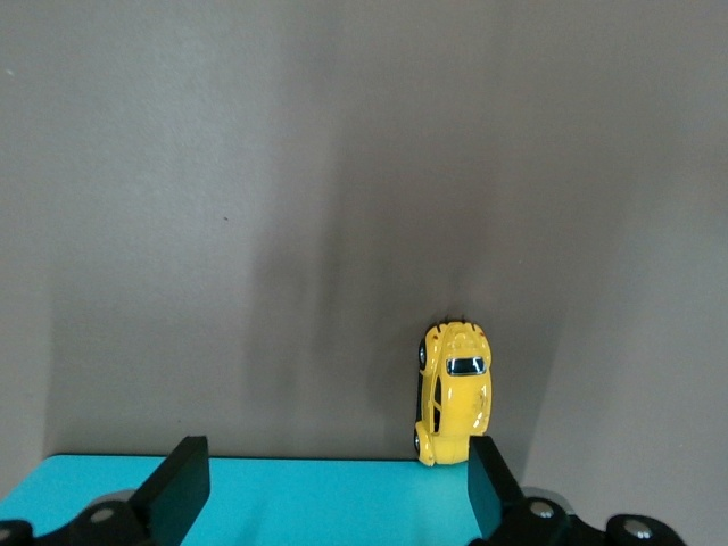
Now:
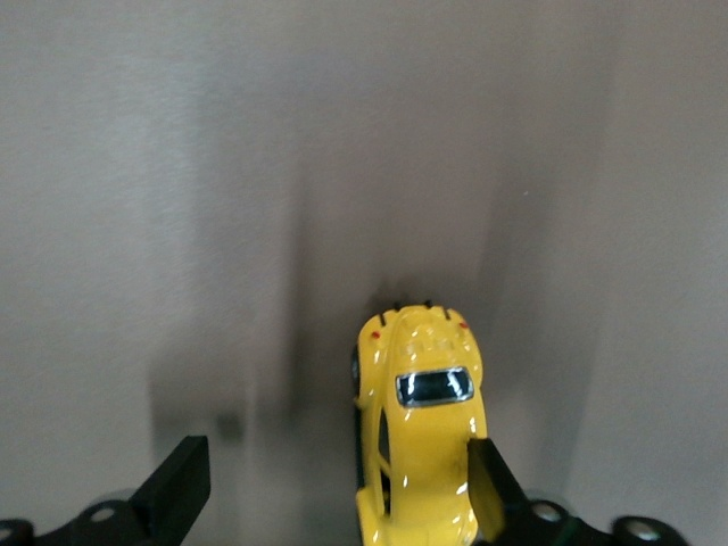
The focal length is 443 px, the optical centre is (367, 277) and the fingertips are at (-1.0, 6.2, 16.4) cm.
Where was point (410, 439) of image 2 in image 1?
[452, 392]
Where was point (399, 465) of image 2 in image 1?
[446, 405]
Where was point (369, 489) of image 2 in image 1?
[424, 419]
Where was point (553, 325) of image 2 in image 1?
[530, 336]
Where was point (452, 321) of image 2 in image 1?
[476, 331]
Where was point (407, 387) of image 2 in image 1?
[451, 365]
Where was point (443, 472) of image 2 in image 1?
[468, 410]
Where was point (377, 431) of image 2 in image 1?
[434, 388]
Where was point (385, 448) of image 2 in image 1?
[438, 396]
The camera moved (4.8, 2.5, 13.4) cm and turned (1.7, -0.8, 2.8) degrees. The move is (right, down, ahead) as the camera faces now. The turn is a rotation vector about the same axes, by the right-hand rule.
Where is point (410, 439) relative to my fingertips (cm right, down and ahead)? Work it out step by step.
In image 1: (452, 392)
Lens distortion: small
Corrected for the turn = (452, 392) rotated by (-1.7, 0.8, -2.8) degrees = (465, 402)
Parallax in x = 465 − 410 = 55 px
Pixels from centre = 465 − 367 = 98 px
Depth = (focal length × move right − pixels from centre × move ahead) ÷ parallax = (443 × 4.8 − 98 × 13.4) ÷ 55 = (2126.4 − 1313.2) ÷ 55 = 813.2 ÷ 55 = 14.8 cm
Right of the camera = (x − centre x) × depth ÷ focal length = (410 − 367) × 14.8 ÷ 443 = 1.4 cm
Down from the camera = (y − centre y) × depth ÷ focal length = (439 − 277) × 14.8 ÷ 443 = 5.4 cm
Offset = (right, down, depth) − fingertips = (1.4, 5.4, 14.8) − (-1.0, 6.2, 16.4) = (2.4, -0.8, -1.6) cm
Would the fingertips close on that exact spot? maybe
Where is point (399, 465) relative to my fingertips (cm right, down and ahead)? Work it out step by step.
In image 1: (446, 405)
Lens distortion: small
Corrected for the turn = (446, 405) rotated by (-1.7, 0.8, -2.8) degrees = (460, 416)
Parallax in x = 460 − 399 = 61 px
Pixels from centre = 460 − 367 = 93 px
Depth = (focal length × move right − pixels from centre × move ahead) ÷ parallax = (443 × 4.8 − 93 × 13.4) ÷ 61 = (2126.4 − 1246.2) ÷ 61 = 880.2 ÷ 61 = 14.4 cm
Right of the camera = (x − centre x) × depth ÷ focal length = (399 − 367) × 14.4 ÷ 443 = 1.0 cm
Down from the camera = (y − centre y) × depth ÷ focal length = (465 − 277) × 14.4 ÷ 443 = 6.1 cm
Offset = (right, down, depth) − fingertips = (1.0, 6.1, 14.4) − (-1.0, 6.2, 16.4) = (2.0, -0.1, -2.0) cm
Would the fingertips close on that exact spot? maybe
